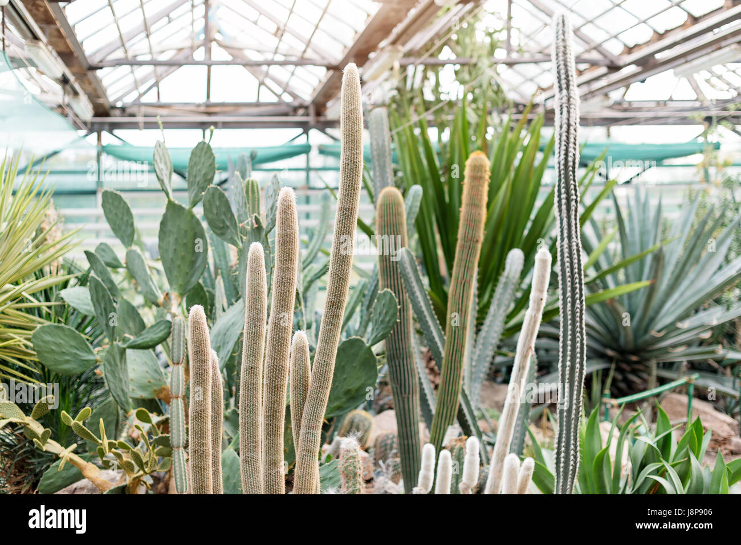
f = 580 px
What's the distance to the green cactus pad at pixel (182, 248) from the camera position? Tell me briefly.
I'd estimate 1.85 m.
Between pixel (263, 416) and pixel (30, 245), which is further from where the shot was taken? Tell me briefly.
Pixel (30, 245) is the farther one.
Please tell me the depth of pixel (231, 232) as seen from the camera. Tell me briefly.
It's 1.91 m away.
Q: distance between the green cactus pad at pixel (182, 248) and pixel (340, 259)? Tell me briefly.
Looks like 0.63 m.
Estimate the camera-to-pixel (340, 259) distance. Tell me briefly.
I'd say 1.50 m.
